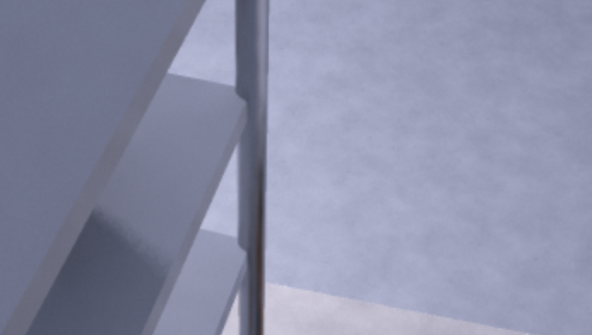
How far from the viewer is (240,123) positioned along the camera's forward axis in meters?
0.602

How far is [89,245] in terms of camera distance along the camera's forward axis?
53.0 centimetres

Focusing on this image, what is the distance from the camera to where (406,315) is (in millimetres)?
1012

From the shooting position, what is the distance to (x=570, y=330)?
1795mm

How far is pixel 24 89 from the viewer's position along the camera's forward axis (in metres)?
0.414
